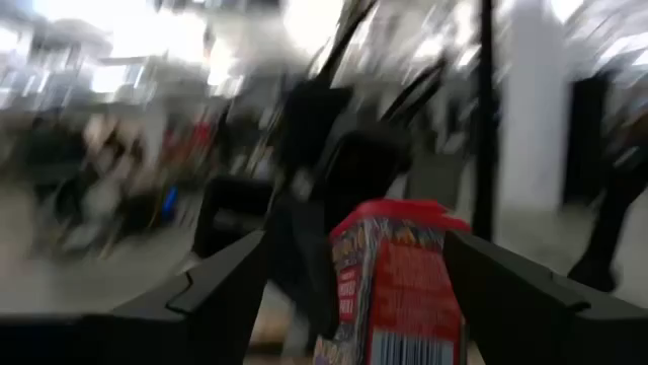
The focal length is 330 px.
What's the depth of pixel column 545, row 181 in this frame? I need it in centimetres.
353.1 centimetres
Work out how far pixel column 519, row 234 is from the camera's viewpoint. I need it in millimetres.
3323 millimetres
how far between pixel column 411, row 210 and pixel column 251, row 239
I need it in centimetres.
6.3 centimetres
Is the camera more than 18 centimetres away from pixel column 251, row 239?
nope
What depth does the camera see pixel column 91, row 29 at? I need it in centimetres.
350.0 centimetres
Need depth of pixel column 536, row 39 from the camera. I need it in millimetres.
3205 millimetres
